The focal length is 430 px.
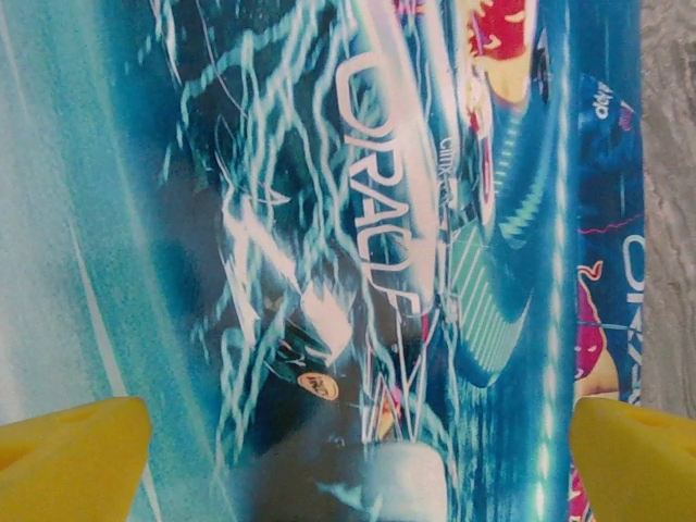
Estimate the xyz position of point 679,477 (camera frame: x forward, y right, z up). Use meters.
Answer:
(0.063, 0.048, -0.032)

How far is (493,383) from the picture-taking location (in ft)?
0.586

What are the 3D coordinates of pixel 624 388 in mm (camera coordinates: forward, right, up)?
(217, 139, -65)

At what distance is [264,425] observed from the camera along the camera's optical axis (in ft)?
0.451

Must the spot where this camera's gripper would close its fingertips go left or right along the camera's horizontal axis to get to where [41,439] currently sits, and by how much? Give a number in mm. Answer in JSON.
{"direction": "left", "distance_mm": 53}

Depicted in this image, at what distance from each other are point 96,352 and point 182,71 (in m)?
0.088

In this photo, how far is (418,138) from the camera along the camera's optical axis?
169 mm

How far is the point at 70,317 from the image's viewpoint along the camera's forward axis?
117 millimetres

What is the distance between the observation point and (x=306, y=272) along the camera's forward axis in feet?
0.482

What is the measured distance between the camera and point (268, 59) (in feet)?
0.471

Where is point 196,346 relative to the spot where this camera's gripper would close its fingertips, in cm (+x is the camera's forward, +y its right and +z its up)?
(3.7, -4.9, 0.9)

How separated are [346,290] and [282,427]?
51 millimetres

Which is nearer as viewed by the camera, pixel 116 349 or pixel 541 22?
pixel 116 349

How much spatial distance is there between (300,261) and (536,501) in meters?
0.149

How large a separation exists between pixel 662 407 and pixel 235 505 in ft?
0.767

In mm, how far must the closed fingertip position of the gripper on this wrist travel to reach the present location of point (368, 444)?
68

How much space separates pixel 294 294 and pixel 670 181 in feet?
0.784

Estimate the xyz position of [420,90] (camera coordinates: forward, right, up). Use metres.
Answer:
(0.171, 0.027, 0.069)

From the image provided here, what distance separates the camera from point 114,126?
0.123 meters

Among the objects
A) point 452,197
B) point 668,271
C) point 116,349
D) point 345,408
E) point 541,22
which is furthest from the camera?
point 668,271

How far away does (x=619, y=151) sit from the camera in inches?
8.75

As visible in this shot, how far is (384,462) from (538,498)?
0.082 m

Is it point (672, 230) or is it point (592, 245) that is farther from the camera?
point (672, 230)

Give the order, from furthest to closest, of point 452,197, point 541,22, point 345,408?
point 541,22 → point 452,197 → point 345,408

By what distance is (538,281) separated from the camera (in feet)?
0.635

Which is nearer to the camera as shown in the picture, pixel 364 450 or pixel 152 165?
pixel 152 165

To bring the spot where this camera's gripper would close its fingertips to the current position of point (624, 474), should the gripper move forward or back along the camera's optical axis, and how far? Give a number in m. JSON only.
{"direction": "back", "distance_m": 0.018}
